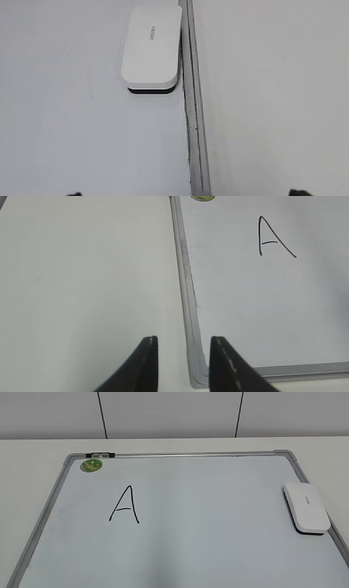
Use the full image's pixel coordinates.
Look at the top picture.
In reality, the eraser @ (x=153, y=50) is 6.8 cm wide.
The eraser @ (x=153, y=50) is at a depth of 45.8 cm.
